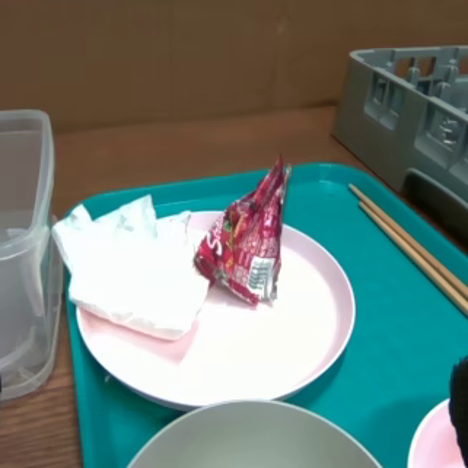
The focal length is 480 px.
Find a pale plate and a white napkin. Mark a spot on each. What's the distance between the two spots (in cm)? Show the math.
Pale plate: at (252, 352), depth ≈ 30.2 cm
White napkin: at (127, 250), depth ≈ 31.7 cm
Offset across the image ≈ 10.5 cm
Depth offset = 31.7 - 30.2 = 1.5 cm
Distance = sqrt(offset across the image^2 + depth offset^2) = sqrt(10.5^2 + 1.5^2) = 10.6 cm
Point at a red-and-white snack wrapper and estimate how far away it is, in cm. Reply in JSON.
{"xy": [236, 258], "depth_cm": 34.1}
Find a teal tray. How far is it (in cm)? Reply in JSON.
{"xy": [382, 385], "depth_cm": 28.8}
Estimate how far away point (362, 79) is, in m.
0.530
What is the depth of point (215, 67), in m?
0.608
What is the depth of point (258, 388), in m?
0.277
